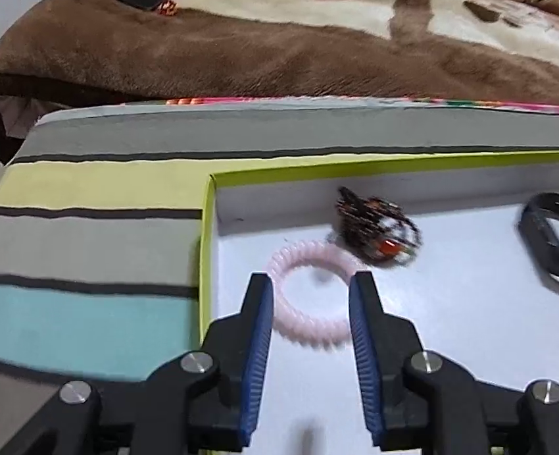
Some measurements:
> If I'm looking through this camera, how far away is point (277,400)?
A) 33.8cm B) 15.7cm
B
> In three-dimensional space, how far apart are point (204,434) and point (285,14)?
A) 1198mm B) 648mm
B
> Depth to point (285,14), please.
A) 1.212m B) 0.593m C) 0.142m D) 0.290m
B
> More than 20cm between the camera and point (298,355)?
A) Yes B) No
B
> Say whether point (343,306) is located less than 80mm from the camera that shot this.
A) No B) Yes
A
